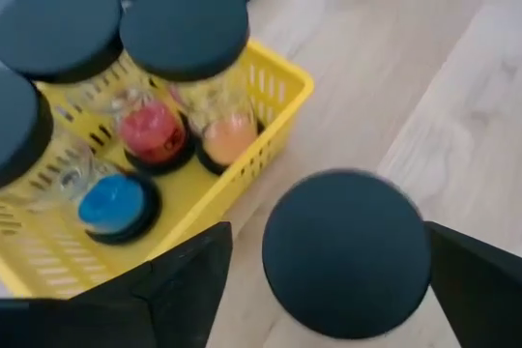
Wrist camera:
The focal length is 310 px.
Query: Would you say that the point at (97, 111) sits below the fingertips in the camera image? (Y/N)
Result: N
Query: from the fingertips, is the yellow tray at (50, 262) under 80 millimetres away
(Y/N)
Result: N
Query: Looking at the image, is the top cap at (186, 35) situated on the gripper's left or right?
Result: left
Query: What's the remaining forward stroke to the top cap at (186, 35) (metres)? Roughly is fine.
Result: 0.02 metres
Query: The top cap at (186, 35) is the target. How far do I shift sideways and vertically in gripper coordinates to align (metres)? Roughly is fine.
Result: left by 0.05 metres; up by 0.06 metres
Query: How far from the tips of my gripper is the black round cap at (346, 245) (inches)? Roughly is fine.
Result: 1 inch
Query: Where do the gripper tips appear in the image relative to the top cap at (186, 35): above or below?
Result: below
